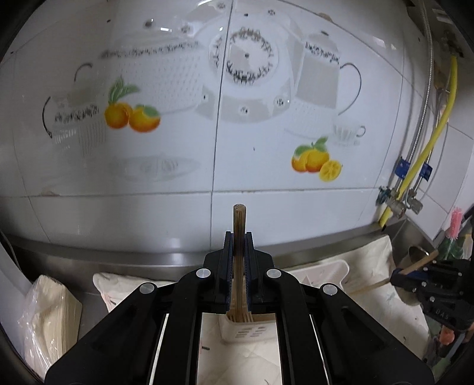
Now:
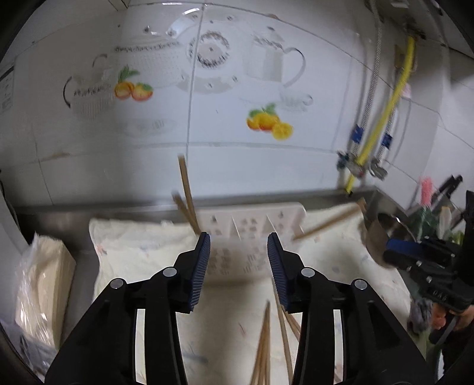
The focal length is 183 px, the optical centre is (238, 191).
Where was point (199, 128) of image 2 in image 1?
[228, 172]
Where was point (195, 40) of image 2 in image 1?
[223, 40]
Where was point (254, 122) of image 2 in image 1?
[300, 162]
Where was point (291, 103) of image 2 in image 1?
[344, 136]
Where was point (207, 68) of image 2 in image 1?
[241, 84]
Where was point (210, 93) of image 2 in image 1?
[245, 121]
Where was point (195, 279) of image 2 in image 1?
on the gripper
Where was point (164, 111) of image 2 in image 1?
[178, 148]
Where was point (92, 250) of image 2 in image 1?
[98, 295]
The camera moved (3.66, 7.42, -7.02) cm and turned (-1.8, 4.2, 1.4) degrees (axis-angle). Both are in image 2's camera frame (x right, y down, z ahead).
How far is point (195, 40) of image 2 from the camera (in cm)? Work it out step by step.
In image 1: (223, 40)
Lens distortion: too large to triangulate
Estimated depth ≈ 20.0 cm
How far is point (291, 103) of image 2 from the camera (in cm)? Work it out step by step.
In image 1: (344, 136)
Lens distortion: too large to triangulate
Estimated depth ≈ 30.6 cm
